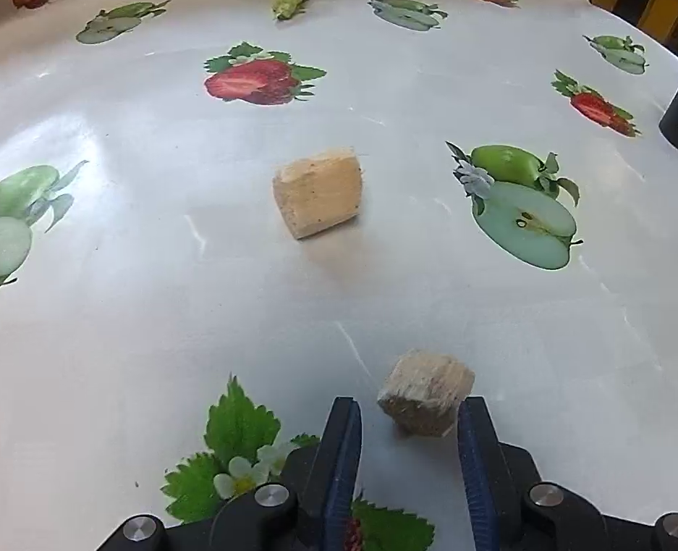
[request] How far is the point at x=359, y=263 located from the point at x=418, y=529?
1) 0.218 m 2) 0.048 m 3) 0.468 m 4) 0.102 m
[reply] 4
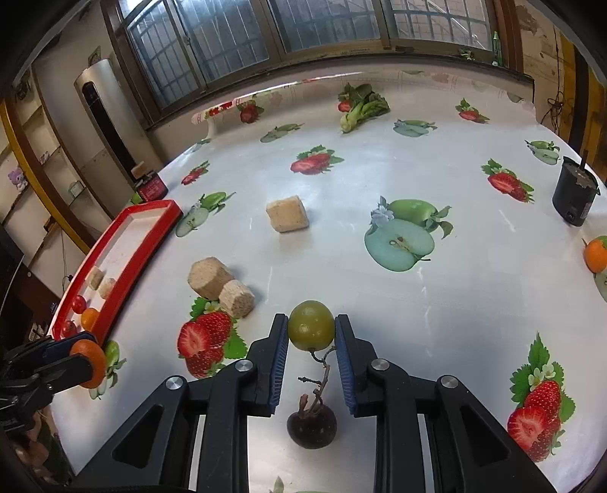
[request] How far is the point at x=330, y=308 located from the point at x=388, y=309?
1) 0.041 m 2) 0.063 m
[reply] 1
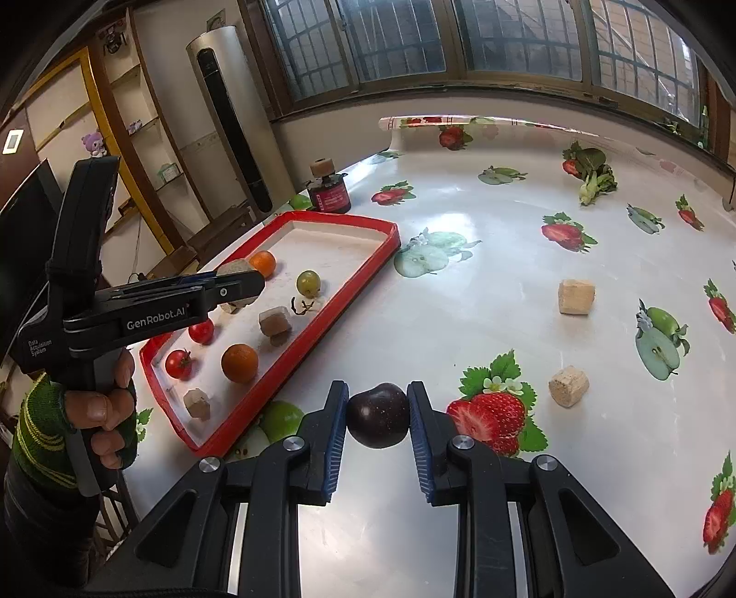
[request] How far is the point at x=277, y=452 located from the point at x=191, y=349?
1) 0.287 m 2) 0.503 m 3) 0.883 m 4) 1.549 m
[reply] 1
